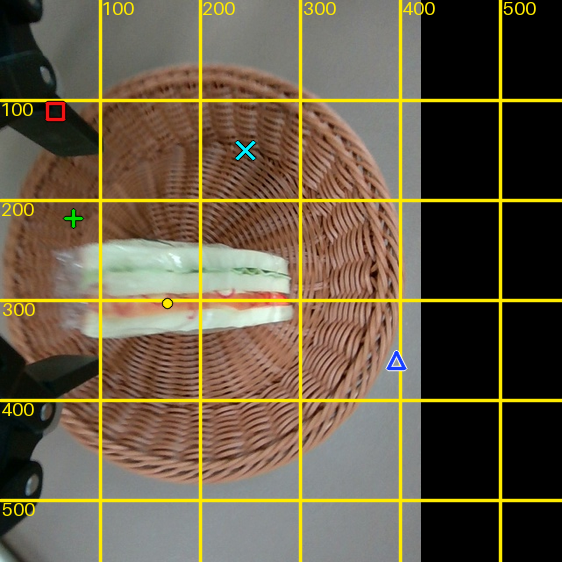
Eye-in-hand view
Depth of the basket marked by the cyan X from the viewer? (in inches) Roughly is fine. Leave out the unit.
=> 11
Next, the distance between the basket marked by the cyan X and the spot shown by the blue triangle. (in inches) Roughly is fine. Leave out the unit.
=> 8
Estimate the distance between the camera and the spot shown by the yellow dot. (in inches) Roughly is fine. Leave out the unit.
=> 7
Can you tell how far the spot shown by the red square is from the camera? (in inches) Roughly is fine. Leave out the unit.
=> 4
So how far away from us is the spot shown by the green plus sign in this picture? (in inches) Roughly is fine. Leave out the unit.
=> 12
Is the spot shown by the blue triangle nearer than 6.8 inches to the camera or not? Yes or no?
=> no
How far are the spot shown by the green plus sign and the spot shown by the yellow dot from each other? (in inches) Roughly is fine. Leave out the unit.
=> 6
